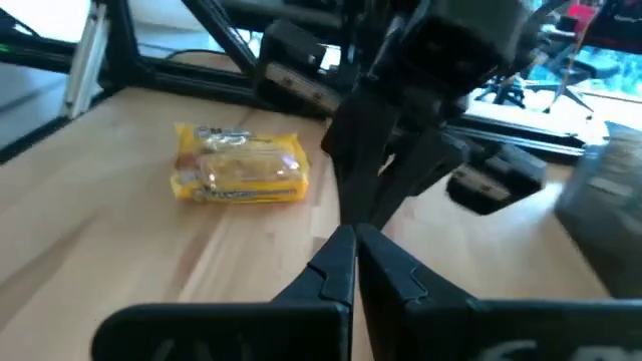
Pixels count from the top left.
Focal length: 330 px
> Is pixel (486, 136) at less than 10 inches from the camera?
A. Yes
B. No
B
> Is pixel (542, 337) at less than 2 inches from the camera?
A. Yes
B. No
A
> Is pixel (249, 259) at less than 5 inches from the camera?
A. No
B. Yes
A
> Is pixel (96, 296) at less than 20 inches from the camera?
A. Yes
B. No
A
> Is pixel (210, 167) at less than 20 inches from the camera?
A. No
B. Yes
B
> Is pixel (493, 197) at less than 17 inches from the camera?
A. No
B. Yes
B
